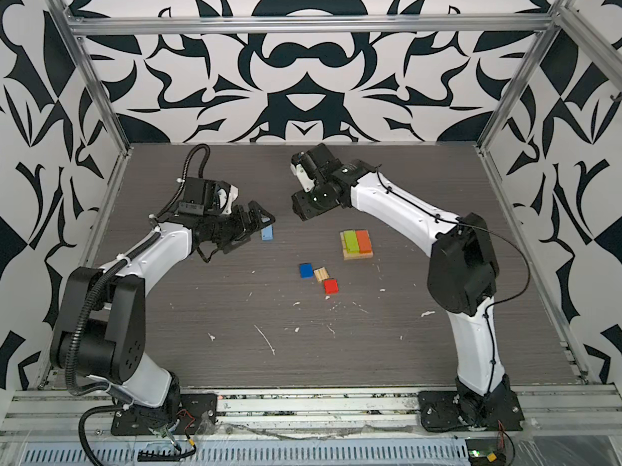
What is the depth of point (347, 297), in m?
0.914
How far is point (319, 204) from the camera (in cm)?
80.8
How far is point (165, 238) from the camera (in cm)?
60.2
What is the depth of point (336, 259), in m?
0.976
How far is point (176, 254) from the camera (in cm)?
62.1
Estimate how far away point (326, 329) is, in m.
0.865
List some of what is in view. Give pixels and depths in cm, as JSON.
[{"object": "lime green wood block", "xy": [350, 236], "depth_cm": 99.2}, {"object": "dark blue wood cube", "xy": [306, 270], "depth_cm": 94.3}, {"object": "small natural wood cube", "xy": [321, 273], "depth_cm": 93.5}]
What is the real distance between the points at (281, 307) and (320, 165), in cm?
37.2
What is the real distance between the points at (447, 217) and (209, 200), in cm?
43.7
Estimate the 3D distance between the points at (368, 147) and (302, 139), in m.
0.220
